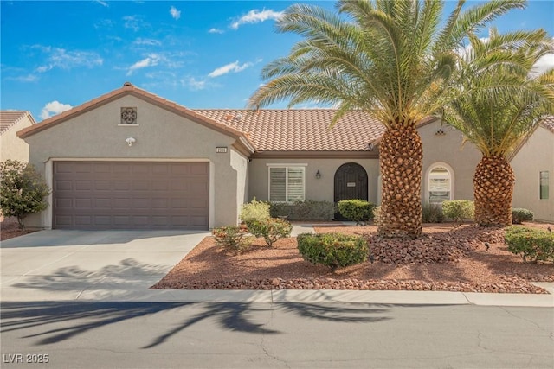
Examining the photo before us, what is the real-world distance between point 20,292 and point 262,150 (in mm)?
11869

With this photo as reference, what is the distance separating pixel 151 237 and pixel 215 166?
10.6ft

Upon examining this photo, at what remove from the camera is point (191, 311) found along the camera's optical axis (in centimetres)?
598

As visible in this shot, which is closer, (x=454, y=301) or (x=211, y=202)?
(x=454, y=301)

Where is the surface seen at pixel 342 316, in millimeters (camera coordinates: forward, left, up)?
(5766, -977, -1980)

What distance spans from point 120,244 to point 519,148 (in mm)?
18795

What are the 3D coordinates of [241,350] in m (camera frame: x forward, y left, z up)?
(4.62, 0.42, -1.99)

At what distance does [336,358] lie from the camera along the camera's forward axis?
14.5 feet

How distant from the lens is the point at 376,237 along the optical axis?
10289mm

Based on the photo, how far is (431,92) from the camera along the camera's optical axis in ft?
32.8

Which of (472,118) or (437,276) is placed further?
(472,118)

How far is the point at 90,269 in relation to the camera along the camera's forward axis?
8594 mm

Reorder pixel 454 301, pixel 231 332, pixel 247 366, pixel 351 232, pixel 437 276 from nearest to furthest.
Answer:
pixel 247 366 → pixel 231 332 → pixel 454 301 → pixel 437 276 → pixel 351 232

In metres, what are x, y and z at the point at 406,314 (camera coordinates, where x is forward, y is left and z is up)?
(5.91, -1.98, -1.99)

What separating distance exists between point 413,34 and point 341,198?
386 inches

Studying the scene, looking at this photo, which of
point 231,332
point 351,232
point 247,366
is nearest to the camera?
point 247,366

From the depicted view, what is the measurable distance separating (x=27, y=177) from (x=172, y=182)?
4813 millimetres

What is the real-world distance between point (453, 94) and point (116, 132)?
1087 cm

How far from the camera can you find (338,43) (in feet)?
31.5

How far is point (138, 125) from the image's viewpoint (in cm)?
1359

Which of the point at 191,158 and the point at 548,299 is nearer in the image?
the point at 548,299

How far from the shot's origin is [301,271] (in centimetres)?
812

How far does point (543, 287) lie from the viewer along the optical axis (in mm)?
7285
